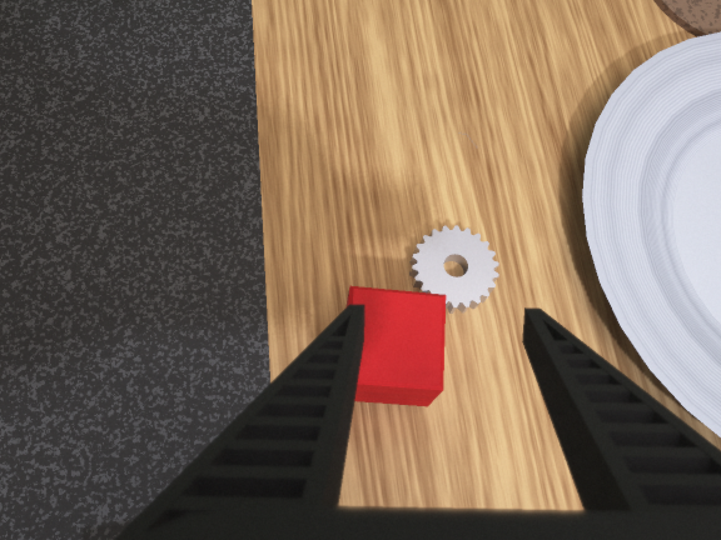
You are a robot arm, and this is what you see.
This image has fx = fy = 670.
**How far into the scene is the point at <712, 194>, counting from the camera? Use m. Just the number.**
0.28

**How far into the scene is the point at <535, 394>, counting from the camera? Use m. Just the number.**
0.24

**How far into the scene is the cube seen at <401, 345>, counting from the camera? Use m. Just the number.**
0.21

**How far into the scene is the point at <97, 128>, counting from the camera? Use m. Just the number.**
0.27

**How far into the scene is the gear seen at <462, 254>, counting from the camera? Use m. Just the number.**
0.25

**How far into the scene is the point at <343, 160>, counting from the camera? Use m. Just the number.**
0.27

